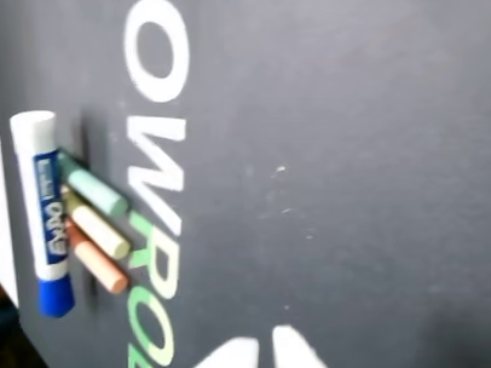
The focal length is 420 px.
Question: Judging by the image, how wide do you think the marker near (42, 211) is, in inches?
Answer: 0.7 inches

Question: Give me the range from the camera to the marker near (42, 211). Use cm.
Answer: 21.4 centimetres

